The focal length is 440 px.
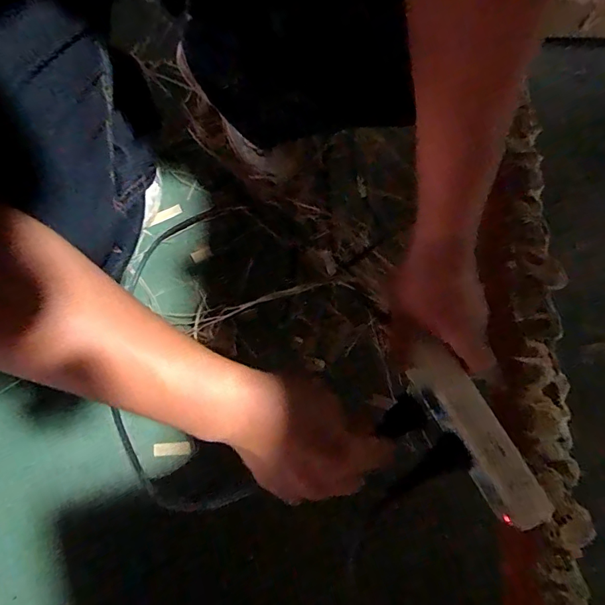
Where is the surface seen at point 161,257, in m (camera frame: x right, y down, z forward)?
(-0.233, -0.074, 0.728)

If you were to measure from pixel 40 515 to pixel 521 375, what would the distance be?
70.4 cm

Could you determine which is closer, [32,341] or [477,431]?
[32,341]

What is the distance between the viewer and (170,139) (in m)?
0.757

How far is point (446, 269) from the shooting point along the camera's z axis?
0.346m

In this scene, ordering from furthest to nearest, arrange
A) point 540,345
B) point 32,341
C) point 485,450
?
1. point 540,345
2. point 485,450
3. point 32,341

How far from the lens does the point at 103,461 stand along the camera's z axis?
682 mm

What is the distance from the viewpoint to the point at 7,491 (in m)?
0.668

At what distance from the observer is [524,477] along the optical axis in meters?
0.351

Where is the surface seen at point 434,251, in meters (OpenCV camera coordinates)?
(0.103, -0.040, 0.343)

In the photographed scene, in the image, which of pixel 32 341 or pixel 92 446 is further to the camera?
pixel 92 446

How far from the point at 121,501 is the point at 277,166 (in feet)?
1.923

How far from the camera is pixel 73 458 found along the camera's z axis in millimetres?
683

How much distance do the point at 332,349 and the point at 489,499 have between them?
1.185 ft

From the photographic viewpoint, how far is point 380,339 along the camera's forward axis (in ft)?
2.293

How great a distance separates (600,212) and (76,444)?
99.6 cm

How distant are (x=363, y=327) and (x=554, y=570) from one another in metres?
0.385

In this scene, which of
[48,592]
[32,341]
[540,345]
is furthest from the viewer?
[48,592]

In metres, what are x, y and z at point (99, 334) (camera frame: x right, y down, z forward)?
(-0.128, 0.020, 0.278)

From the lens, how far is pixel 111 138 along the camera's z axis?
0.408 metres

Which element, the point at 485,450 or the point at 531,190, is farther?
the point at 531,190

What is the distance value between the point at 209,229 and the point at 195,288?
0.108 meters

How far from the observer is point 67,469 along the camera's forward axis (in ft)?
2.245
